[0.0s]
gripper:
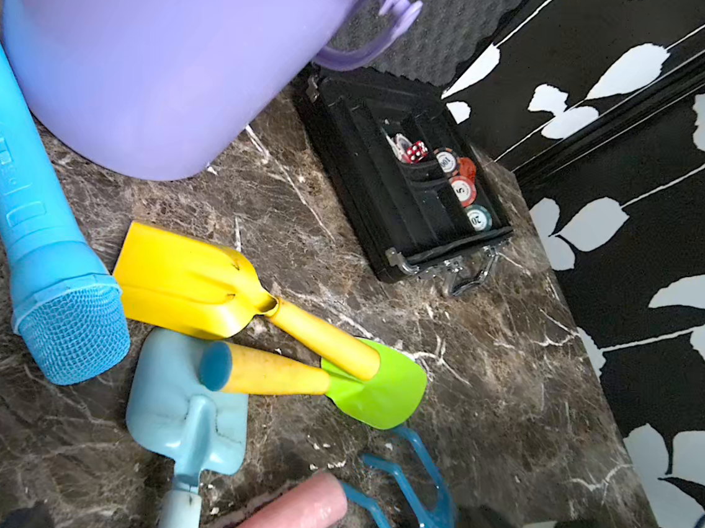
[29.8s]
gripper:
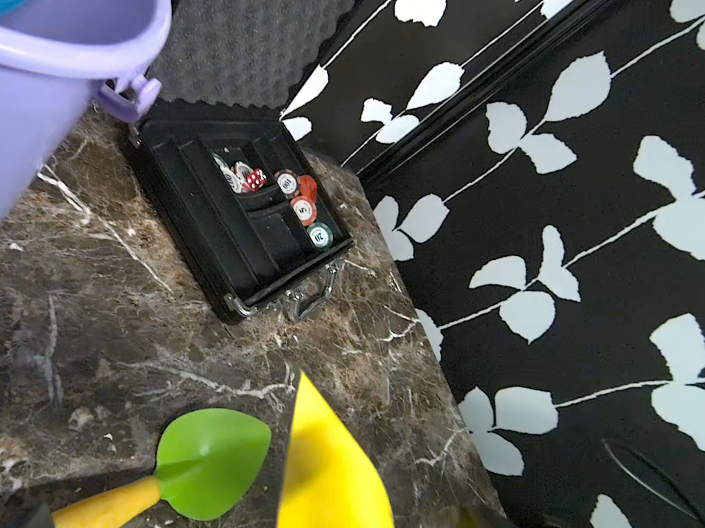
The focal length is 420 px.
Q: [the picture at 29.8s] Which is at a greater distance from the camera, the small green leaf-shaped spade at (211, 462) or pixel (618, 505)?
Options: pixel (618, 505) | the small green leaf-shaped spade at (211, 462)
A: pixel (618, 505)
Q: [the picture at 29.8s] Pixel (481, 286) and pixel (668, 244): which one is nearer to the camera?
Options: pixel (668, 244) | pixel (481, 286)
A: pixel (668, 244)
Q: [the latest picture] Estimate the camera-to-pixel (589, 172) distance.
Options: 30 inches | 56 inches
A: 30 inches
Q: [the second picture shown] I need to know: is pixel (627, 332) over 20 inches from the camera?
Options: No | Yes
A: Yes
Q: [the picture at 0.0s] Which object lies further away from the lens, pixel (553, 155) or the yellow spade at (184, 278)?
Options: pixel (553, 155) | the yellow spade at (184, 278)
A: pixel (553, 155)
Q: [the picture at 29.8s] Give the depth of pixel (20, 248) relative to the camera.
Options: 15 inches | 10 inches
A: 10 inches
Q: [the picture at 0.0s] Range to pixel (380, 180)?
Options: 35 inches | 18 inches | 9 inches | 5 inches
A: 18 inches
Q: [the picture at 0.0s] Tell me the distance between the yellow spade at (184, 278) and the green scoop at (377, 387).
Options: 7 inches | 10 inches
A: 7 inches
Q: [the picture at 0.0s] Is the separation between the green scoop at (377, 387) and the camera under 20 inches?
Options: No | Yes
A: Yes
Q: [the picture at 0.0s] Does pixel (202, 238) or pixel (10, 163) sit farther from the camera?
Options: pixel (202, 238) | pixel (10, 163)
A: pixel (202, 238)
